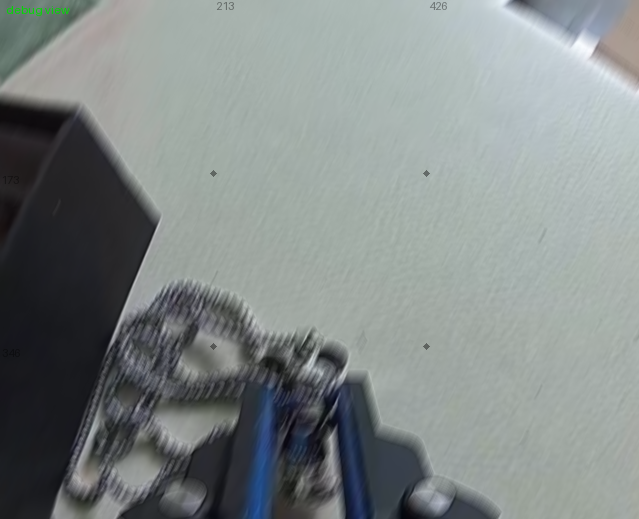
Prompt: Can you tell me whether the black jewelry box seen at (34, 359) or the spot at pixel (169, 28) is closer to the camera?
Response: black jewelry box seen at (34, 359)

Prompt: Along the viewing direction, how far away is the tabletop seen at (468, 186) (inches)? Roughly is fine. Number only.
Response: 6

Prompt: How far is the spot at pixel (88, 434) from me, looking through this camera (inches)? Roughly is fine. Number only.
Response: 5

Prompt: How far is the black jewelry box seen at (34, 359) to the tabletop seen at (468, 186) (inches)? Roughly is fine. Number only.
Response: 5

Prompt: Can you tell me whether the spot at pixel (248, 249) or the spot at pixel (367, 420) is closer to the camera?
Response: spot at pixel (367, 420)

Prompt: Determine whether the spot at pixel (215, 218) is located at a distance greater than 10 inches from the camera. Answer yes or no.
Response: No

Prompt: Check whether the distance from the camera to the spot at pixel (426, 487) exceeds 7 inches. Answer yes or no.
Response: No

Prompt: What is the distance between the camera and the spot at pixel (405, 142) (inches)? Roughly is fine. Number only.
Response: 6

